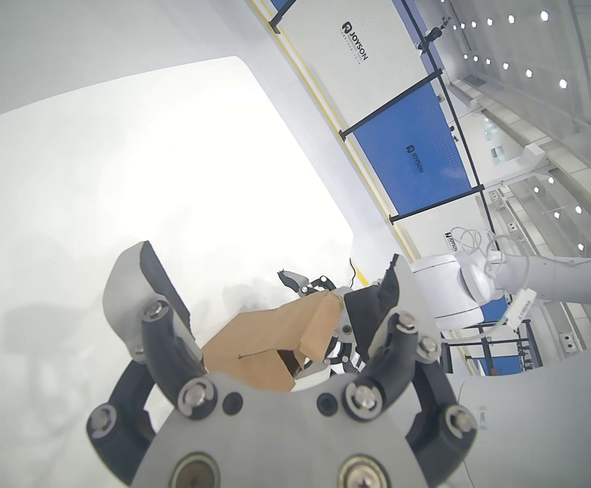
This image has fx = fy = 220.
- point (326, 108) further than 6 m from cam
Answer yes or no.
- no
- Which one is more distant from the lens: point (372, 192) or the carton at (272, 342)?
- point (372, 192)
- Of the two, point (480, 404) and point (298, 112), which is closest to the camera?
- point (480, 404)
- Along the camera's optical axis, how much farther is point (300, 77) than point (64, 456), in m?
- 2.27 m
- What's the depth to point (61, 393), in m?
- 0.17 m
